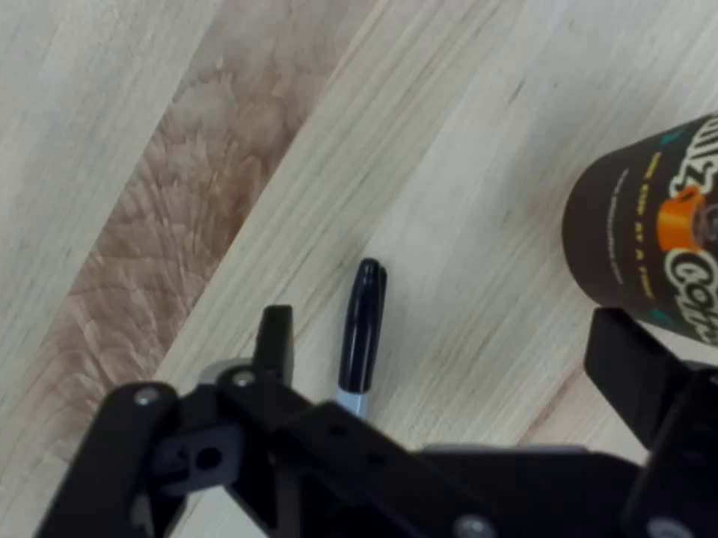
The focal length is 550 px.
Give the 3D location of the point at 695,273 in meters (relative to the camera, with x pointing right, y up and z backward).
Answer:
(0.080, -0.001, -0.135)

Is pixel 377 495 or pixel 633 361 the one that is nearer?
pixel 377 495

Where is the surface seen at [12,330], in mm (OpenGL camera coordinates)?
(-132, -23, -203)

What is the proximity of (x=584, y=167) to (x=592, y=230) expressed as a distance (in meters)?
0.03

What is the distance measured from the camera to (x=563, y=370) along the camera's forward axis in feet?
0.74

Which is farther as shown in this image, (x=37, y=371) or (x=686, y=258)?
(x=37, y=371)

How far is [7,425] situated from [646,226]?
0.24 metres

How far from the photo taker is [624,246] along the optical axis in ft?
0.54

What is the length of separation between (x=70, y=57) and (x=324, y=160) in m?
0.09

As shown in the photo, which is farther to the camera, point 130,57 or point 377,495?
point 130,57

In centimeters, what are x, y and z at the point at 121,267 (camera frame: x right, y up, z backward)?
(-8.8, 0.1, -20.1)

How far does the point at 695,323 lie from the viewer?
14.4 cm

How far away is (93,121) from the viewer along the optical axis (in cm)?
18.8

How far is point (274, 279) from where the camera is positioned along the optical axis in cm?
20.7

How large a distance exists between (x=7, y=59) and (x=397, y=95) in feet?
0.43

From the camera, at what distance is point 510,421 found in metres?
0.23

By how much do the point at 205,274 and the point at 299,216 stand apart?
0.04 meters

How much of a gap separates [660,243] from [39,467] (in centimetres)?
23.7

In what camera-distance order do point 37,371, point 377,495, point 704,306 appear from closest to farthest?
1. point 377,495
2. point 704,306
3. point 37,371

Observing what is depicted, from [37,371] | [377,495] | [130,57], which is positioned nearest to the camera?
[377,495]

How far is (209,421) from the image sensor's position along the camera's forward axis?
10.9 centimetres

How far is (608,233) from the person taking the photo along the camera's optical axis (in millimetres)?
174

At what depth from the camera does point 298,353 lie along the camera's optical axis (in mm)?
215
